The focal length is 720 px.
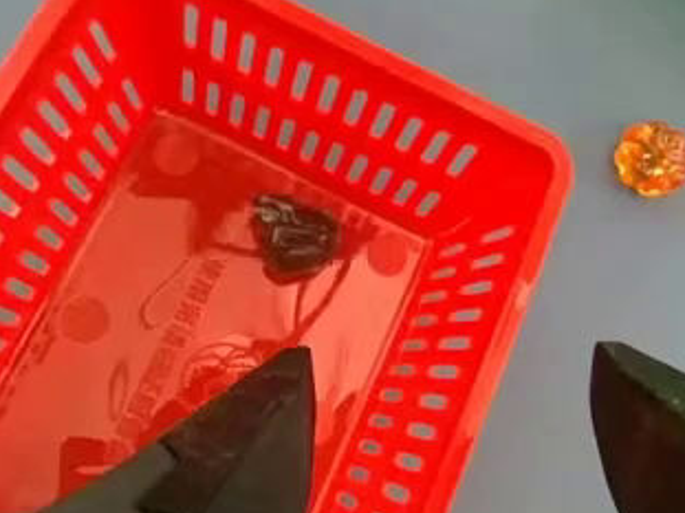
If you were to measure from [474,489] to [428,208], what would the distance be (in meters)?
0.079

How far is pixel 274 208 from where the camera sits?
0.192 metres

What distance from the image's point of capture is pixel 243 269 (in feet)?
0.639

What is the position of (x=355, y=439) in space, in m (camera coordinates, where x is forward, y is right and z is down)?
(0.186, 0.004, 0.048)

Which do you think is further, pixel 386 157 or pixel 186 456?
pixel 386 157

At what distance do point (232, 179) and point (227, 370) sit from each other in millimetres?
52

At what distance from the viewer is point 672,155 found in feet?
0.715

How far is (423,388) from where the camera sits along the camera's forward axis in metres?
0.163

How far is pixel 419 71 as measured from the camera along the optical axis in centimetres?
15.4

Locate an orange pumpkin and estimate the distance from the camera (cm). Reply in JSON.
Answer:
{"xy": [648, 157], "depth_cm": 21.8}

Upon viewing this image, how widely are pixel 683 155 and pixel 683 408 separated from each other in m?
0.165

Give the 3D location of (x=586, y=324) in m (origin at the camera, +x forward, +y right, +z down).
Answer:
(0.210, 0.074, 0.020)

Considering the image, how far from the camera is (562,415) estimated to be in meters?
0.203

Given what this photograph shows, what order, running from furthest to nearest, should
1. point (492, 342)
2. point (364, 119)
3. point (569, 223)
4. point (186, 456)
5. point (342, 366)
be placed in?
point (569, 223)
point (342, 366)
point (364, 119)
point (492, 342)
point (186, 456)

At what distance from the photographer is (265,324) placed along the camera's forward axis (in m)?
0.193

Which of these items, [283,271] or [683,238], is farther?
[683,238]

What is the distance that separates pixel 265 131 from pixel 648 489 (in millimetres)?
135

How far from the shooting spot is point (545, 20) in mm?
230
